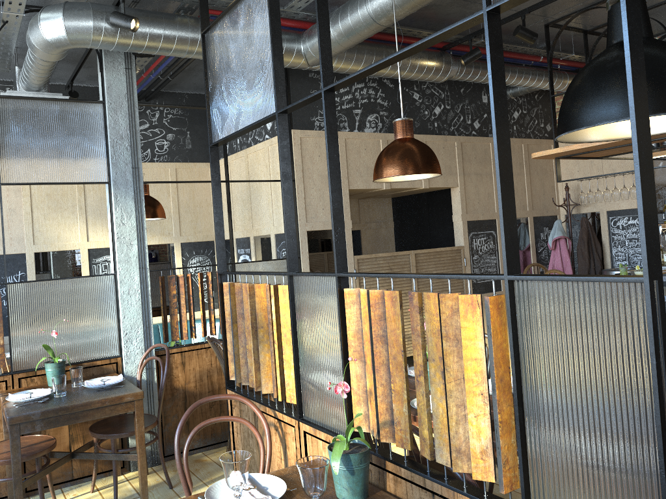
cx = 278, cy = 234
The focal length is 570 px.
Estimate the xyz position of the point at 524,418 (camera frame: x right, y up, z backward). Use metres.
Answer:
(0.61, -0.45, -1.41)

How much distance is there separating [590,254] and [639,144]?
18.6 feet

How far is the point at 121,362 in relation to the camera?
413cm

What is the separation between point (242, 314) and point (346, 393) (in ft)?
2.91

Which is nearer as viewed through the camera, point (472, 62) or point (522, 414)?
point (522, 414)

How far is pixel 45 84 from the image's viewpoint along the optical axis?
4577 mm

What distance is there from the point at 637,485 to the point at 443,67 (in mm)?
4352

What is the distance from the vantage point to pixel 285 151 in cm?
236

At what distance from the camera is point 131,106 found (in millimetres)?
4227

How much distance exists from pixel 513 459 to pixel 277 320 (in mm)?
1195

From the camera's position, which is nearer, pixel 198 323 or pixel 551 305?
pixel 551 305

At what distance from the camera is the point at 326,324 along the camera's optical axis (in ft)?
7.04

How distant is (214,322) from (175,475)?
1.13 m

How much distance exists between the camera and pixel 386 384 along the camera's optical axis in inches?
73.6

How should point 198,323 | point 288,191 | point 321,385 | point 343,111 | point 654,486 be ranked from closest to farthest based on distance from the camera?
point 654,486
point 321,385
point 288,191
point 343,111
point 198,323

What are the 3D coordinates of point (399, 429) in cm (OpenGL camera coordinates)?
(39, -62, -182)

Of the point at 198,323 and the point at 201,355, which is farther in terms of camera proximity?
the point at 198,323

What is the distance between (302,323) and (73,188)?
13.5 ft

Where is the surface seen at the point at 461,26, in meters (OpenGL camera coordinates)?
(0.48, 0.55, -1.51)

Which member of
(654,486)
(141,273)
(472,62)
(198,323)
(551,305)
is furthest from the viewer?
(198,323)

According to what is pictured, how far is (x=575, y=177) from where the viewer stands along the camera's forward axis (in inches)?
254

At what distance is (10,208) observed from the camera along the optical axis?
214 inches

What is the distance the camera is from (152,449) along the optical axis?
13.7 ft
